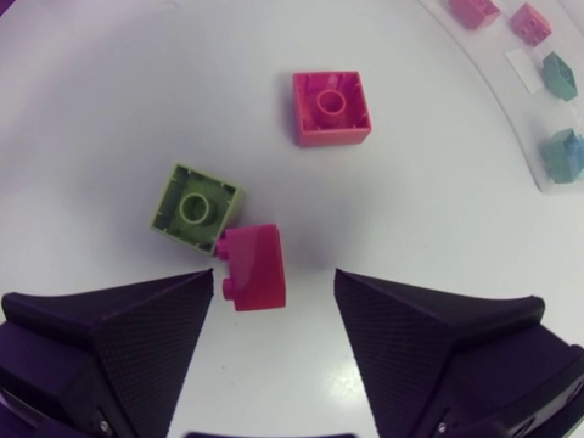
**Question:** Quick one: the spot at pixel <352, 327> or the spot at pixel <391, 420>, which is farther out from the camera?
[A] the spot at pixel <391, 420> [B] the spot at pixel <352, 327>
**Answer:** [B]

**Question:** Depth of the spot at pixel <217, 68> from the viewer?
[A] 0.088 meters [B] 0.056 meters [C] 0.137 meters
**Answer:** [C]

**Question:** Can you measure the spot at pixel <274, 430> to the spot at pixel <217, 68>?
[A] 0.209 meters [B] 0.426 meters
**Answer:** [A]

**Question:** Measure how far the spot at pixel <391, 420> and the spot at pixel <465, 208> are from each other.
[A] 0.118 meters [B] 0.063 meters
**Answer:** [A]

